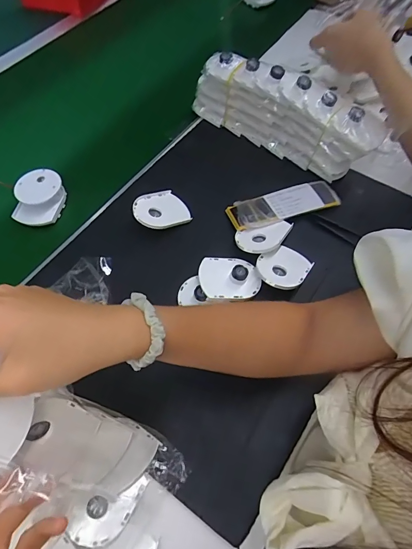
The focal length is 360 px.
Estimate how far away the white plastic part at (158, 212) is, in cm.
48.8
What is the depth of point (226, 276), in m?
0.427
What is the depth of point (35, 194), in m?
0.495
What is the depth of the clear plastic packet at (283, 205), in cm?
49.3
